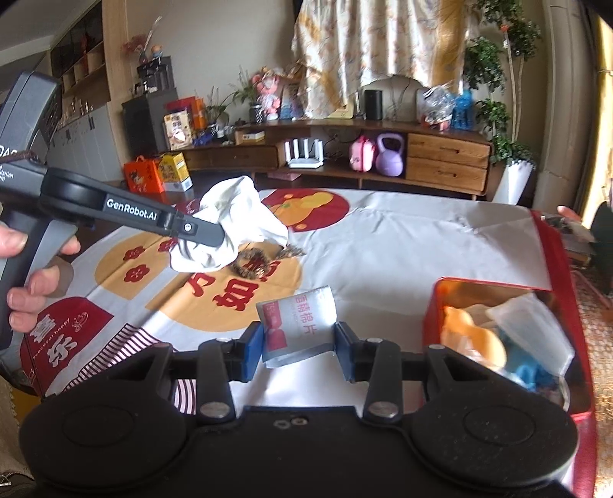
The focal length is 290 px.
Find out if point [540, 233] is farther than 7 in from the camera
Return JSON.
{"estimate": true}

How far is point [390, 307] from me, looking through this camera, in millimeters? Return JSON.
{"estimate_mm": 345}

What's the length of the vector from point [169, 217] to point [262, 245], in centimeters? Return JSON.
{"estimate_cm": 34.6}

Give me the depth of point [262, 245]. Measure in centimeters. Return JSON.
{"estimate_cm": 48.5}

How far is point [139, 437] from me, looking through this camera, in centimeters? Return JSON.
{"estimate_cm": 4.5}

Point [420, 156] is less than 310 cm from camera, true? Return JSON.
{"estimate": true}

